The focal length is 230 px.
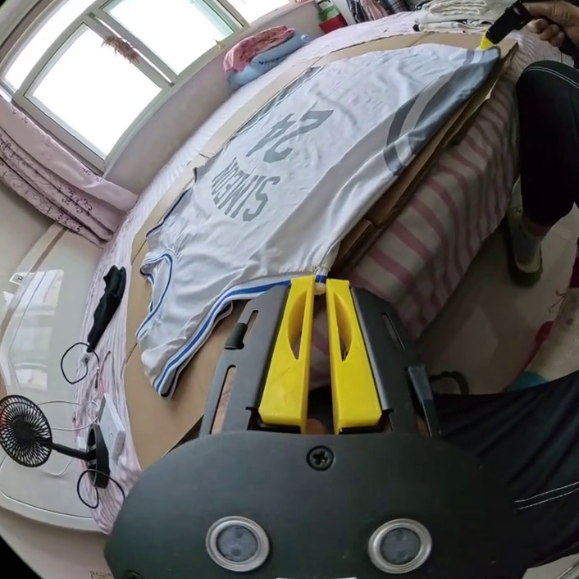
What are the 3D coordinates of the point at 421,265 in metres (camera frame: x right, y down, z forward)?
(0.214, -0.039, 0.336)

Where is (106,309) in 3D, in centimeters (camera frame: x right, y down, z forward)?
(-101.6, 11.9, 105.4)

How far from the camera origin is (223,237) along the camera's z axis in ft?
1.725

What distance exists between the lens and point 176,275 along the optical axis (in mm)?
598

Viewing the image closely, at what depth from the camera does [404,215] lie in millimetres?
318

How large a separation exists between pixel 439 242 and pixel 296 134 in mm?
484

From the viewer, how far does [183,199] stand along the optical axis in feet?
2.963

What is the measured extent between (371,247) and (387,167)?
143 millimetres

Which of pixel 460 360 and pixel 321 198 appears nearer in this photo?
pixel 321 198

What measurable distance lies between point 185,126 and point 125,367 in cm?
309.2

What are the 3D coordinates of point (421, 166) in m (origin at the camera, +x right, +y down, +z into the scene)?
(0.207, -0.195, 0.295)

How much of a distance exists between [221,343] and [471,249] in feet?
1.894

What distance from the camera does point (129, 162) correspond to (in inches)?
92.64

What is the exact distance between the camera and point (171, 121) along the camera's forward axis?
2.335m

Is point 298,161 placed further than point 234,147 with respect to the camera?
No

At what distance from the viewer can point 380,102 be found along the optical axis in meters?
0.406

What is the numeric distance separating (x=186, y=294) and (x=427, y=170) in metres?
0.551

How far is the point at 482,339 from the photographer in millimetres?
799

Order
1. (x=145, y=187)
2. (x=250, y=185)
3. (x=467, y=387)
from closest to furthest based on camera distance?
(x=250, y=185)
(x=467, y=387)
(x=145, y=187)

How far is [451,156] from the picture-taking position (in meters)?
0.308

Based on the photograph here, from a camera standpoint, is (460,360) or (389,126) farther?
(460,360)

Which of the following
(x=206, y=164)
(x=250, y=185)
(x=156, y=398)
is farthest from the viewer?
(x=206, y=164)

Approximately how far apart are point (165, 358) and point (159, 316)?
0.558 ft
